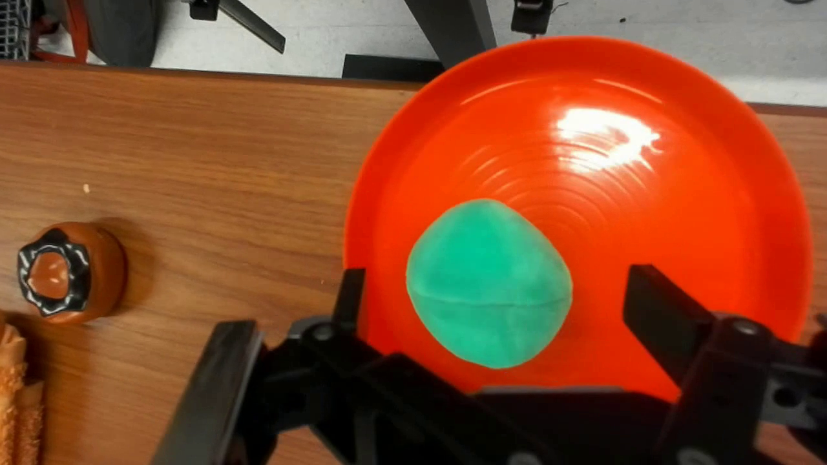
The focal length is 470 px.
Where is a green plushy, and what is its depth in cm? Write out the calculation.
Position in the image: (489, 284)
Edges: (429, 227), (547, 345)
Size in the image = sqrt((547 - 429)**2 + (345 - 227)**2) = 167 px
Real size ~ 6.5 cm
Depth = focal length * real size / size in the image = 470 * 6.5 / 167 = 18.3 cm
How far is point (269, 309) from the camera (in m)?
0.27
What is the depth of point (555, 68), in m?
0.22
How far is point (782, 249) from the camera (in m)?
0.19
